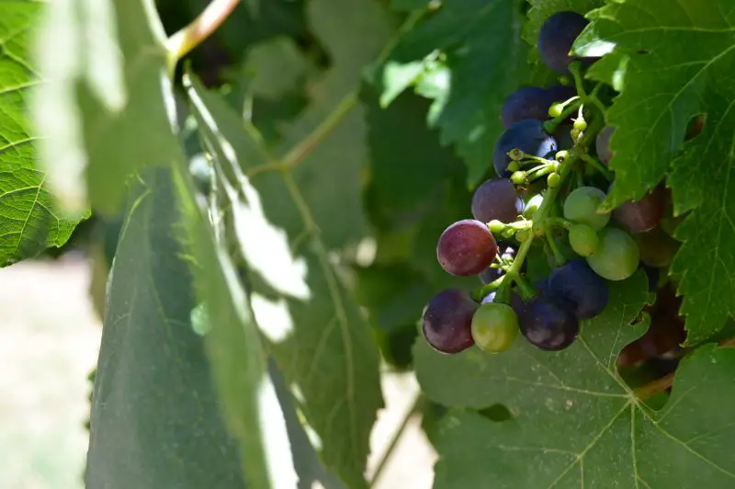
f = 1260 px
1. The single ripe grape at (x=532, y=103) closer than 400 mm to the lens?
Yes.
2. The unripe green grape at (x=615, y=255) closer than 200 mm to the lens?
No.
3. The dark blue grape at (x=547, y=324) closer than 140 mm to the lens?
No.
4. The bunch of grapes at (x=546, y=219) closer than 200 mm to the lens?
No.
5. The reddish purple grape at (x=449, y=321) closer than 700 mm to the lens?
Yes.
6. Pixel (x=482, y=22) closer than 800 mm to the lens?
Yes.
